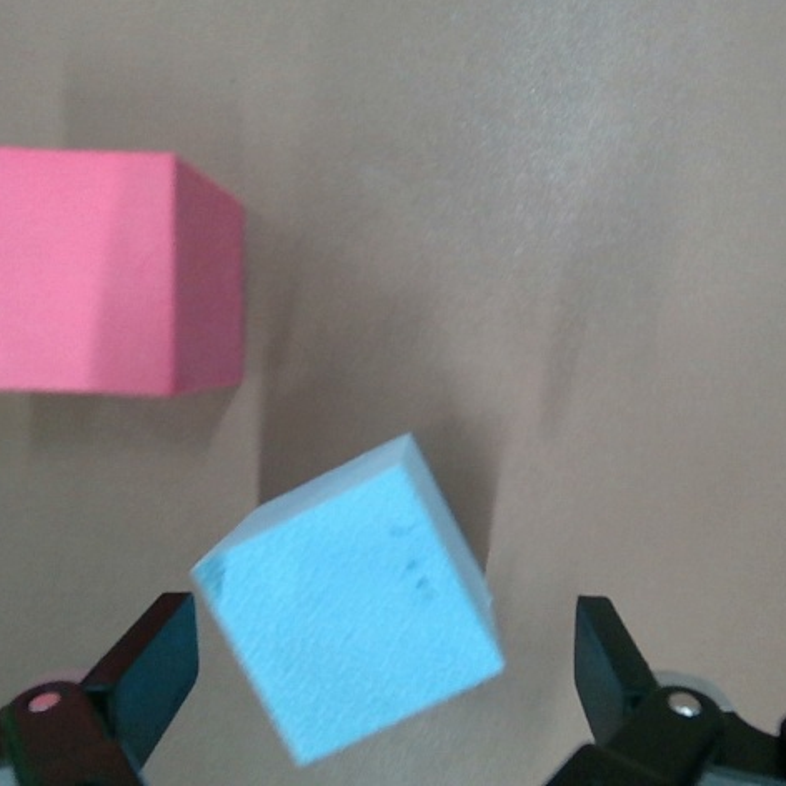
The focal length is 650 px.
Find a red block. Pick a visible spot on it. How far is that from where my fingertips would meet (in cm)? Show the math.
Where the fingertips would meet: at (386, 637), depth ≈ 16.4 cm
Red block: at (79, 270), depth ≈ 15.8 cm
Forward = object depth − fingertip depth = 15.8 − 16.4 = -0.6 cm
Right of the fingertips ≈ -7.5 cm
Down from the fingertips ≈ -9.2 cm
Straight-line distance = √(forward² + right² + down²) = √((-0.6)² + (-7.5)² + (-9.2)²) = 11.9 cm
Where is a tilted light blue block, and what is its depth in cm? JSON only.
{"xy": [347, 618], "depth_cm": 15.8}
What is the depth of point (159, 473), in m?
0.223
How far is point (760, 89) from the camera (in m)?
0.208
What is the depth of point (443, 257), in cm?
21.5
